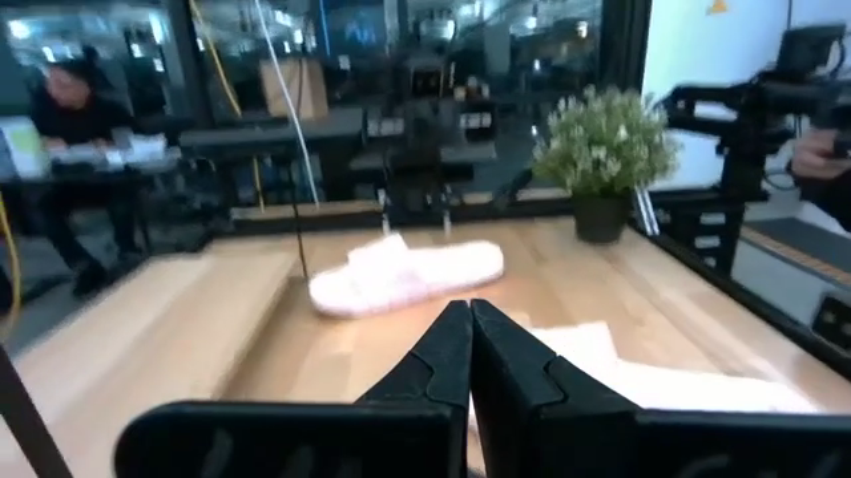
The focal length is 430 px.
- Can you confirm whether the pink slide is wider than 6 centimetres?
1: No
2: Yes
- 2: Yes
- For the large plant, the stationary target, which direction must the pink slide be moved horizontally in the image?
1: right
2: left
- 1: right
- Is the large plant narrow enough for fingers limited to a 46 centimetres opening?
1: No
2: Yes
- 2: Yes
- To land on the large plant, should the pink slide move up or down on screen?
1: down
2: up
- 2: up
